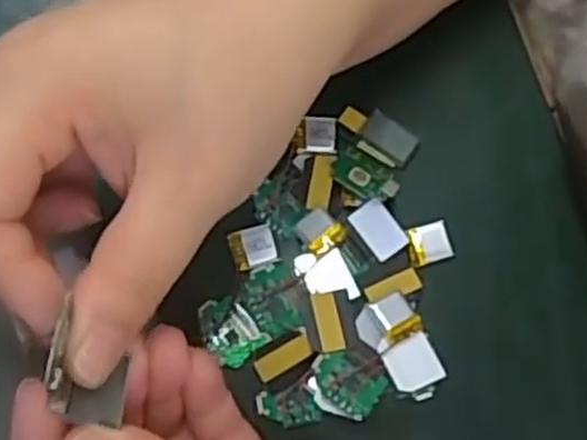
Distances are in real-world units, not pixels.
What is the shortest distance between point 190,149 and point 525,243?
166 millimetres

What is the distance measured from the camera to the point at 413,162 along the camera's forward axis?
320 millimetres

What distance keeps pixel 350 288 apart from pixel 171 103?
0.411ft

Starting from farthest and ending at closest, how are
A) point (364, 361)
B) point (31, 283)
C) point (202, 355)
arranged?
point (364, 361) → point (202, 355) → point (31, 283)

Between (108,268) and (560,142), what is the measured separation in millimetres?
208

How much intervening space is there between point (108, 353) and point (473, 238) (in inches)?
6.55

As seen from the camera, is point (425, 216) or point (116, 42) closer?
point (116, 42)

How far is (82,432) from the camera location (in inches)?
7.60

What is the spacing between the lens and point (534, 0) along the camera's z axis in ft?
1.121

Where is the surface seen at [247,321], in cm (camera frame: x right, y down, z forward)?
(-1.7, 3.7, 29.7)

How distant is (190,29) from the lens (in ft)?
0.668

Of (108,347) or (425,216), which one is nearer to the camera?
(108,347)

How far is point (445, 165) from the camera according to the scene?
0.323m

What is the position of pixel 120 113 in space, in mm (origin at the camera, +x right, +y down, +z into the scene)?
(-41, -25, 194)

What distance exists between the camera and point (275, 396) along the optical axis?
0.293 m

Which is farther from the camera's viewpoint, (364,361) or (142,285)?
(364,361)

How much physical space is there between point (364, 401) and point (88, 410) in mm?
119

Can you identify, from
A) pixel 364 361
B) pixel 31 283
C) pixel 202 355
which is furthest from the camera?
pixel 364 361

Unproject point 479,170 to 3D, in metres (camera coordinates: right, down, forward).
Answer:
(0.073, -0.019, 0.325)

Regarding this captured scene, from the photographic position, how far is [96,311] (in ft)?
0.643

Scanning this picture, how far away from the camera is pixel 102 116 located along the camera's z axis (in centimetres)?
19.3

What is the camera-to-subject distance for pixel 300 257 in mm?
302
